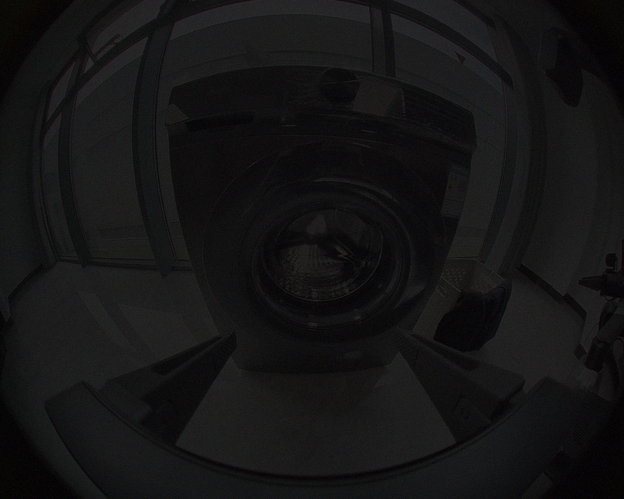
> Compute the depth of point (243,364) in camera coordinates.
498 millimeters
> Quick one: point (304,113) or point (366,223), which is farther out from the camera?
point (366,223)
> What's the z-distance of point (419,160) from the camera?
239 millimeters
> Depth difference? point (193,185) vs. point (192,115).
61 millimeters
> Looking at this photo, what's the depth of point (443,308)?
512 millimeters
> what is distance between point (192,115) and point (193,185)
119 millimeters
